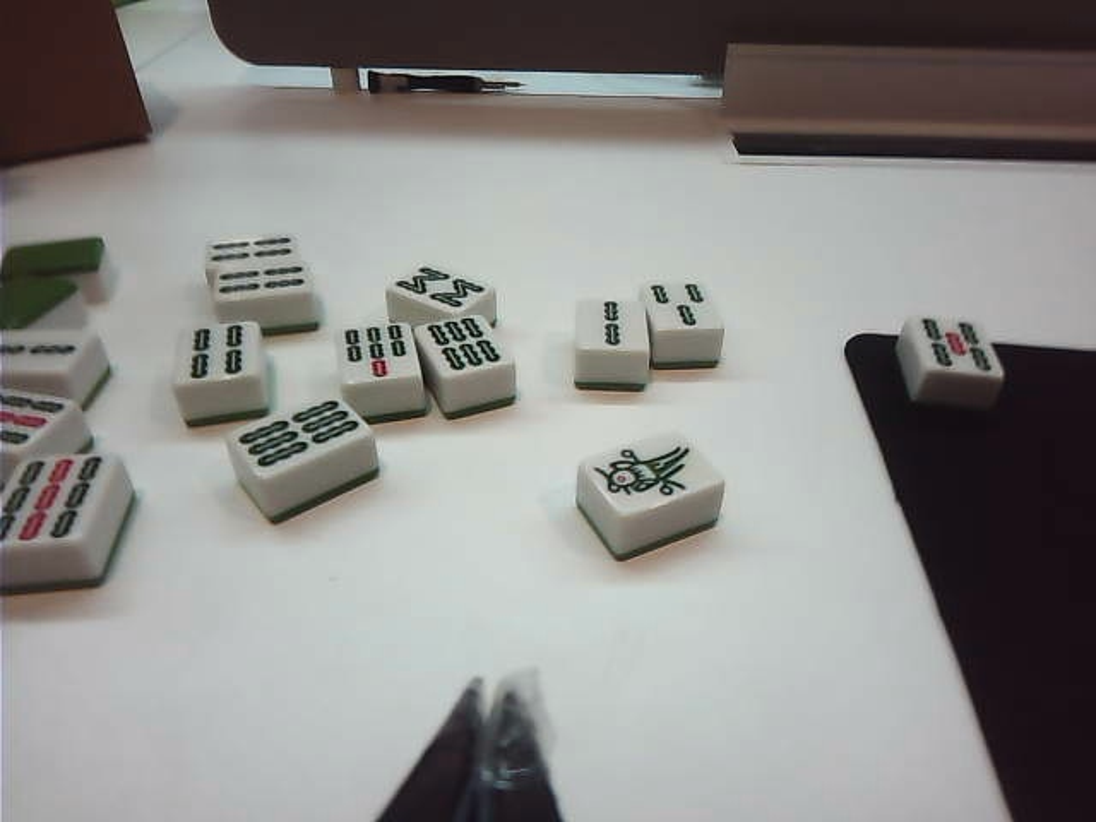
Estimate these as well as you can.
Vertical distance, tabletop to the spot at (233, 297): 21 mm
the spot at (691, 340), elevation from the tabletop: 15 mm
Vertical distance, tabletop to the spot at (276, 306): 16 mm
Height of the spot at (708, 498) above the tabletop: 16 mm
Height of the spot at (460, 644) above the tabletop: 0 mm
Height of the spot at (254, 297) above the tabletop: 21 mm
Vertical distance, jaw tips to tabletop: 117 mm
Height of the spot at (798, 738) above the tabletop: 0 mm
